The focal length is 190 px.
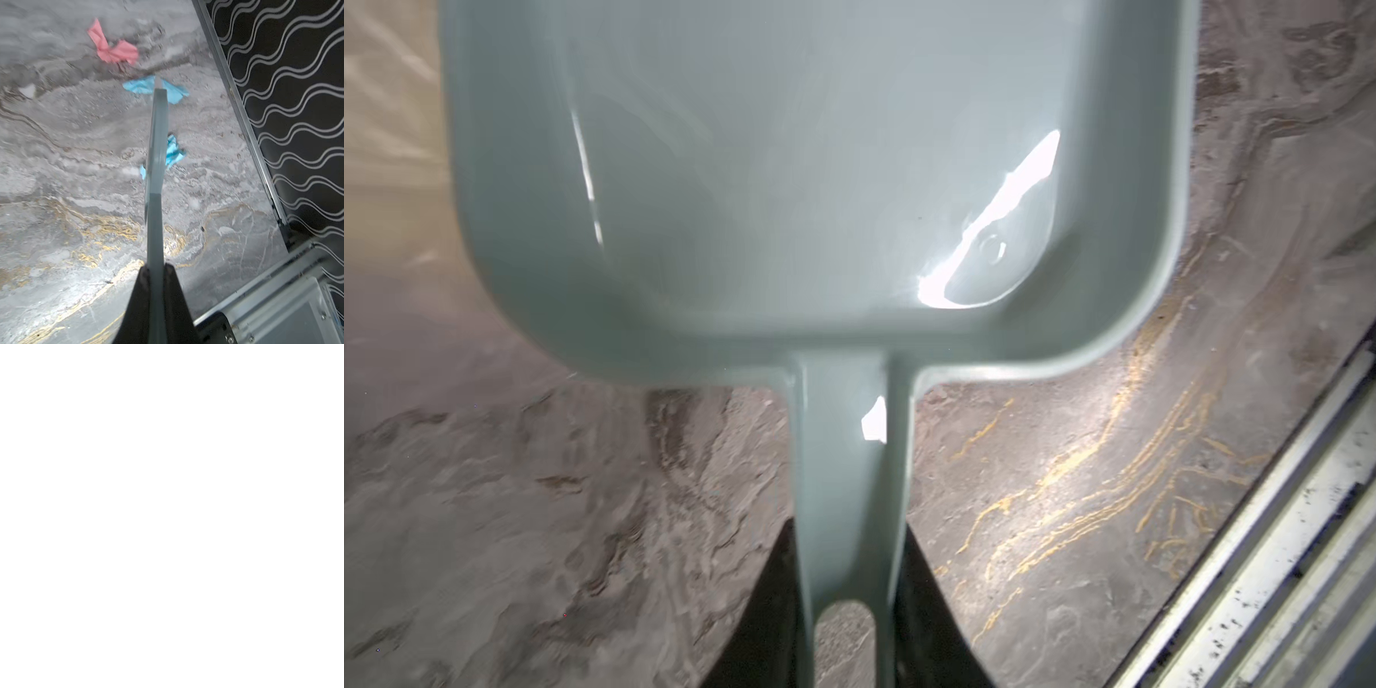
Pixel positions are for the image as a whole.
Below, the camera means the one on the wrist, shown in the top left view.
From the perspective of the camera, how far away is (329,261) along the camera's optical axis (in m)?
0.370

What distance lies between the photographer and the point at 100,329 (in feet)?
0.899

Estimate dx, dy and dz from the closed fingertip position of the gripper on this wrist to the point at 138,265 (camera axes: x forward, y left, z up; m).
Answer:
(0.196, 0.044, -0.084)

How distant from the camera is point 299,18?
9.93 inches

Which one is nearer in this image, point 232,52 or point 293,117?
point 293,117

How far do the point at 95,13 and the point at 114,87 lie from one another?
0.108 metres

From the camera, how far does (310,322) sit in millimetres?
377

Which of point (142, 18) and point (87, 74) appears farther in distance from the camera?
point (142, 18)

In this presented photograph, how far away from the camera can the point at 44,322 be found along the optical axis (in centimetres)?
25.3

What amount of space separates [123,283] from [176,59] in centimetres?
33.9

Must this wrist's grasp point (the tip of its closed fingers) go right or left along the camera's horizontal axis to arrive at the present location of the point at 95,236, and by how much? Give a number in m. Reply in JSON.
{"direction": "left", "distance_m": 0.103}

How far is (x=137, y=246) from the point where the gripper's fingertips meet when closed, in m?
0.210

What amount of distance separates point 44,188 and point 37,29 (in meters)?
0.213

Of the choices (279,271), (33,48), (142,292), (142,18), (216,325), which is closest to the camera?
(142,292)

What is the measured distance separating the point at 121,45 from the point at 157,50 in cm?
6.2

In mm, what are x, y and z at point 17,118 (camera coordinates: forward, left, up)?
(246, 212, 69)

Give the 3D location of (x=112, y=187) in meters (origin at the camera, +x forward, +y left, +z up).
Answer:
(0.281, 0.091, -0.021)

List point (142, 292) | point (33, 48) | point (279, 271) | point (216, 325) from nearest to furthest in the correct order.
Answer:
point (142, 292) → point (33, 48) → point (216, 325) → point (279, 271)

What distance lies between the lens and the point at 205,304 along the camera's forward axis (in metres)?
0.321

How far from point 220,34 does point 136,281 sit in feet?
1.425

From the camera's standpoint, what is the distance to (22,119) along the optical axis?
24.7 centimetres

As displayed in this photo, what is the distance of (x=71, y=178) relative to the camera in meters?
0.265

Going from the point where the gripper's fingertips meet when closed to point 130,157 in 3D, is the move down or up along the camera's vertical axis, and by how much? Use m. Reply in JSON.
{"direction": "up", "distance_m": 0.068}

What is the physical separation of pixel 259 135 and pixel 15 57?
42.6 centimetres

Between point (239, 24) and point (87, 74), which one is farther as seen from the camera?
point (239, 24)

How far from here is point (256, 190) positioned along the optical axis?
1.153 ft

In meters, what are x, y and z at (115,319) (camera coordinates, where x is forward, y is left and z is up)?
(0.280, 0.084, -0.202)
